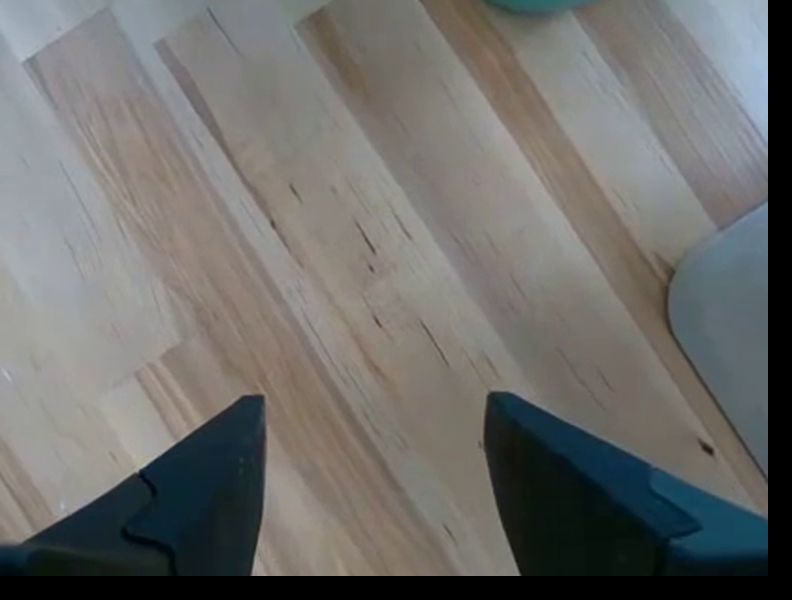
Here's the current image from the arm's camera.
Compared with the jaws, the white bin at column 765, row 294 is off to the right.
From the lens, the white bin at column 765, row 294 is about 0.159m away.
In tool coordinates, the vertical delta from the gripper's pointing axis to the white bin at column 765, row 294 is 0.005m up.
